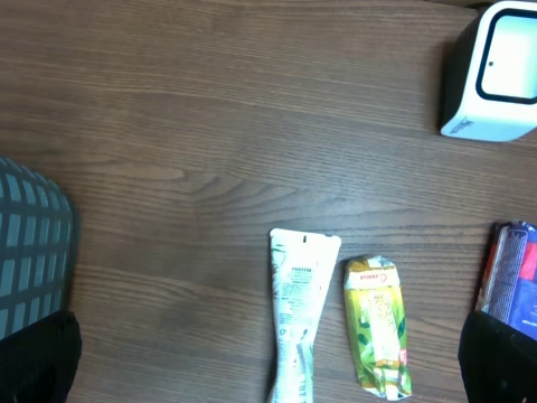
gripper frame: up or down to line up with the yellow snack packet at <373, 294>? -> In gripper coordinates, pointing straight at the yellow snack packet at <373, 294> requires the gripper to move down.
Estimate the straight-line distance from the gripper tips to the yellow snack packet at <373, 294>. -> The fingertips are 29.7 centimetres from the yellow snack packet at <373, 294>.
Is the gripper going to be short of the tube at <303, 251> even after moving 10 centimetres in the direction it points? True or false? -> True
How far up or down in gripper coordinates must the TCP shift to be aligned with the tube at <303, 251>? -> The up/down move of the end effector in its own frame that lines it up with the tube at <303, 251> is 14.4 centimetres down.
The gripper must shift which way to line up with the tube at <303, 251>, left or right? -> That's right.
